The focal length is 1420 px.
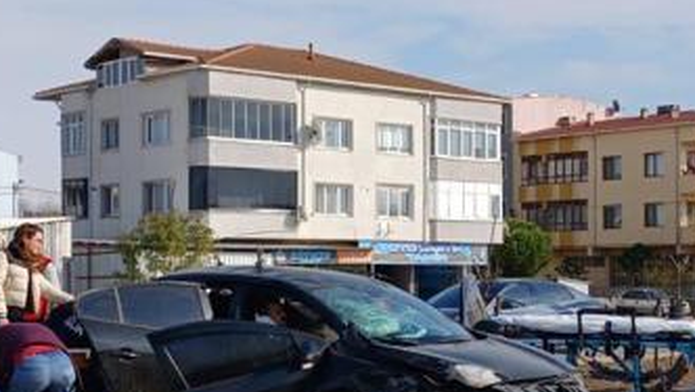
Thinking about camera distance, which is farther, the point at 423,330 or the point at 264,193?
the point at 264,193

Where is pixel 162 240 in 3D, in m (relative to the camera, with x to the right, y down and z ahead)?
(-6.28, 1.51, 49.23)

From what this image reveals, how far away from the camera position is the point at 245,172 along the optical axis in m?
59.2

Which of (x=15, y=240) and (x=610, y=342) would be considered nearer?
(x=15, y=240)

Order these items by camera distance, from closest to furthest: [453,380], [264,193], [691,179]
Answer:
[453,380]
[264,193]
[691,179]

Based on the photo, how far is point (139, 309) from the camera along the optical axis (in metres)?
10.9

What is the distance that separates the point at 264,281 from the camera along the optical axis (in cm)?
1078

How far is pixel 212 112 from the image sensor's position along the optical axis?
5852 cm

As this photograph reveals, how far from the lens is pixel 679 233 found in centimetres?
7675

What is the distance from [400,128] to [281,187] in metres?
7.40

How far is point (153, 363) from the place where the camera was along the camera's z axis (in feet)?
34.0

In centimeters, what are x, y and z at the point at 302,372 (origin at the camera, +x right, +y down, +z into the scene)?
(-31, 120, 976)

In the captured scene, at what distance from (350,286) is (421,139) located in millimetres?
54682

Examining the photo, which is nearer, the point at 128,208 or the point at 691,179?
the point at 128,208

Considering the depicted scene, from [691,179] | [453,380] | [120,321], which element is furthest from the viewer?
[691,179]

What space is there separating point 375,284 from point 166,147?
1941 inches

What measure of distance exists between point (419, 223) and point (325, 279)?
177ft

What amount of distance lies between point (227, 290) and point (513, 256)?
61.1 meters

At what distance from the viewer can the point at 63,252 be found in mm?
44331

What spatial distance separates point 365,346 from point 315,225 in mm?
51489

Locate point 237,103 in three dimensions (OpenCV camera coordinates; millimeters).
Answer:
(-4497, -3791, 59351)

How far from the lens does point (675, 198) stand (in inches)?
3032

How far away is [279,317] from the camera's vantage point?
34.5 ft
